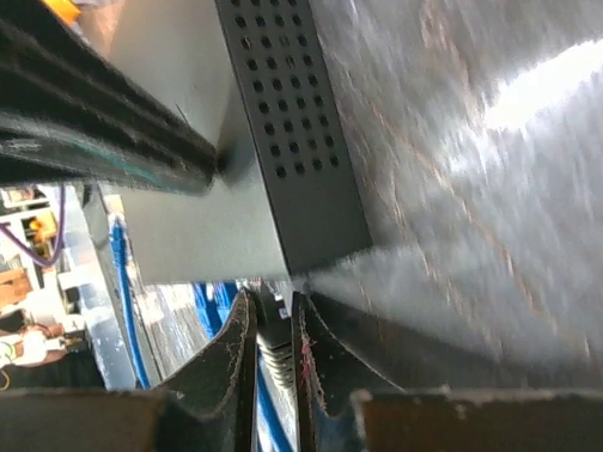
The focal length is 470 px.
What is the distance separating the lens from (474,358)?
0.321ft

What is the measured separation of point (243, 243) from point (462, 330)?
5.7 centimetres

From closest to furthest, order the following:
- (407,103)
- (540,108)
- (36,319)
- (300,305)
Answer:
1. (540,108)
2. (407,103)
3. (300,305)
4. (36,319)

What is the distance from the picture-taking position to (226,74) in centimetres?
10.7

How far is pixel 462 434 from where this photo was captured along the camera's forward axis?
32 mm

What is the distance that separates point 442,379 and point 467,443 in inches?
3.20

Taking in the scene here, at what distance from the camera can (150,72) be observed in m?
0.151

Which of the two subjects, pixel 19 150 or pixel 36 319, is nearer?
pixel 19 150

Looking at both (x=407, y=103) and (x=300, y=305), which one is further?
(x=300, y=305)

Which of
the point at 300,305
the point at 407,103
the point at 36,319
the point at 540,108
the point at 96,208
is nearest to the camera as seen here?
the point at 540,108

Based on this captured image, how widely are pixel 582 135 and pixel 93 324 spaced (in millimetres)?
794

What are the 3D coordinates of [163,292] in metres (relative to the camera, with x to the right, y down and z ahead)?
(-0.096, 0.046, 0.320)

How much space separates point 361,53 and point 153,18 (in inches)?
2.69

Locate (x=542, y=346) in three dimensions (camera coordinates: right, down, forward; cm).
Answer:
(4.3, 2.2, 8.4)

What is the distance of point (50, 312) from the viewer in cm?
102.2

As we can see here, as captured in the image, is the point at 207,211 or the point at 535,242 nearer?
the point at 535,242

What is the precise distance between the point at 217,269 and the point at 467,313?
0.075 metres

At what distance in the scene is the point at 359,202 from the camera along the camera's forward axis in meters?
0.118

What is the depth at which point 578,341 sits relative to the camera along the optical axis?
7.8cm

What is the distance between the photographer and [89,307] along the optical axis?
0.757m

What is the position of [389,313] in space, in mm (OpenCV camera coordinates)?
(22, 22, 118)

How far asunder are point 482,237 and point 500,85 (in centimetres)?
2.7

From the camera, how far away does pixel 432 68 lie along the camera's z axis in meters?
0.090
